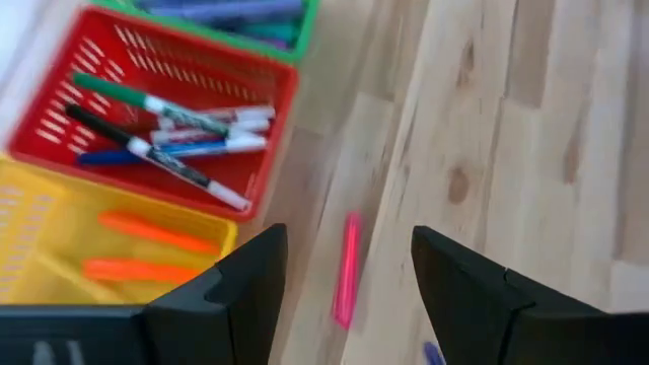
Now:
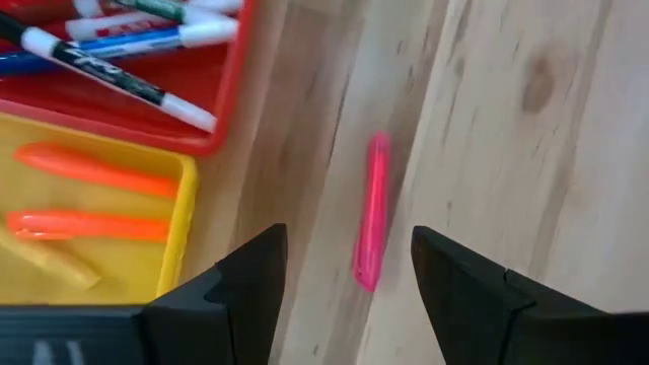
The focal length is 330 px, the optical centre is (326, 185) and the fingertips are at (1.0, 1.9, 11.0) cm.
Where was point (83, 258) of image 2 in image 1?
[134, 295]
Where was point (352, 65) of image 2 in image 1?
[335, 168]
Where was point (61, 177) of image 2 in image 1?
[126, 235]
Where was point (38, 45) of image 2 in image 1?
[138, 148]
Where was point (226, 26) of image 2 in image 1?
[257, 140]
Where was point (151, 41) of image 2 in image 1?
[208, 148]
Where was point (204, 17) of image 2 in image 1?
[242, 134]
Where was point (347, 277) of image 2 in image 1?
[328, 320]
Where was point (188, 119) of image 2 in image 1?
[226, 199]
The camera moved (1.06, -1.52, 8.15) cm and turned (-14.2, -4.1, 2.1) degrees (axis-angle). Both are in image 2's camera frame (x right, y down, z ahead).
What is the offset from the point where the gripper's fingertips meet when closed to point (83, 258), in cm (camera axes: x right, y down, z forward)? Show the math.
In image 1: (134, 295)
Lens distortion: small
Without the rotation = (134, 295) rotated by (14.2, 4.1, -2.1) degrees = (175, 213)
Parallax in x = 175 − 83 = 92 px
Pixels from centre = 175 − 326 = -151 px
Depth = (focal length × move right − pixels from centre × move ahead) / parallax = (330 × 1.06 − (-151) × 8.15) / 92 = (349.8 − (-1230.65)) / 92 = 1580.45 / 92 = 17.2 cm
Right of the camera ≈ -12.9 cm
Down from the camera ≈ 3.9 cm
Offset = (right, down, depth) − fingertips = (-12.9, 3.9, 17.2) − (1.0, 1.9, 11.0) = (-13.9, 2.0, 6.2) cm
If I closed now, would that point be between the fingertips? no
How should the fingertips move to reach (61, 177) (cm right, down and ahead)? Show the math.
In image 1: (126, 235)
Lens distortion: small
Without the rotation = (126, 235) rotated by (14.2, 4.1, -2.1) degrees = (159, 159)
Parallax in x = 159 − 61 = 98 px
Pixels from centre = 159 − 326 = -167 px
Depth = (focal length × move right − pixels from centre × move ahead) / parallax = (330 × 1.06 − (-167) × 8.15) / 98 = (349.8 − (-1361.05)) / 98 = 1710.85 / 98 = 17.5 cm
Right of the camera ≈ -14.3 cm
Down from the camera ≈ -0.4 cm
Offset = (right, down, depth) − fingertips = (-14.3, -0.4, 17.5) − (1.0, 1.9, 11.0) = (-15.3, -2.3, 6.5) cm
If I closed now, would that point be between the fingertips? no
